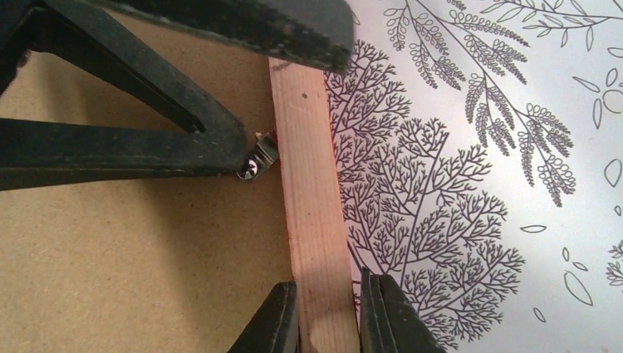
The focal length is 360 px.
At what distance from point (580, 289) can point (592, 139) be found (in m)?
0.048

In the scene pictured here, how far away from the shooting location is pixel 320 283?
0.089 metres

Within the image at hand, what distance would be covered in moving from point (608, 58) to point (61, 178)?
0.542 feet

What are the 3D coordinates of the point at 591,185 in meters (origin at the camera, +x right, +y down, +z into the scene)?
(0.088, 0.003, 0.110)

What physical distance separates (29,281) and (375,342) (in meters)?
0.101

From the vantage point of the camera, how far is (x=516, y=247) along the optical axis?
0.354ft

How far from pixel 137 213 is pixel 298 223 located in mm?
51

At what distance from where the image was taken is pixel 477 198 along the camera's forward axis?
0.112 meters

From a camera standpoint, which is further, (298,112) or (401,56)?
(401,56)

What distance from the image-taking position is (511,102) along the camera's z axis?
11.6 centimetres

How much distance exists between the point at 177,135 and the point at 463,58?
3.77 inches

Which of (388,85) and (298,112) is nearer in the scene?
(298,112)

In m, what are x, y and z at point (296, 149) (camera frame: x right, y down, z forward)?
(-0.004, -0.007, 0.095)

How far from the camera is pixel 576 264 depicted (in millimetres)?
106

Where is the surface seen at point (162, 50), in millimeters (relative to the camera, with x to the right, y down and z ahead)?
(-49, -42, 119)

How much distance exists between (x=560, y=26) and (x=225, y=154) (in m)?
0.121

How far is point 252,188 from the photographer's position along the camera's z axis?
0.107 meters

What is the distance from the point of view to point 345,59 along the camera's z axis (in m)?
0.063

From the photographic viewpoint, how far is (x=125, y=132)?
86mm

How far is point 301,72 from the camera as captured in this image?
101 millimetres
